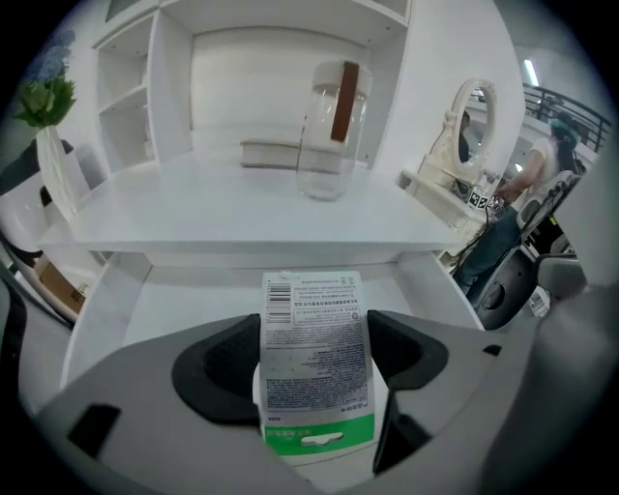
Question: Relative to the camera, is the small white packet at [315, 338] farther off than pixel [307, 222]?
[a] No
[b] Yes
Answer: [a]

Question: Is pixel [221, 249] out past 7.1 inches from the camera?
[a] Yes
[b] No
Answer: [b]

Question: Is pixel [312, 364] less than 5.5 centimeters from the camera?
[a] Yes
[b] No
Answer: [b]

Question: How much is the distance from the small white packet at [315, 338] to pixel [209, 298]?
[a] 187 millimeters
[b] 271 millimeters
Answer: [a]

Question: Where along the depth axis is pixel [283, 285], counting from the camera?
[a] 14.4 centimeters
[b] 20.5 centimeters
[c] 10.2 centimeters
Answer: [c]

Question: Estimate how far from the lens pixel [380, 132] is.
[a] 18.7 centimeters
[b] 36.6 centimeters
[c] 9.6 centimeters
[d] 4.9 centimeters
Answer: [b]

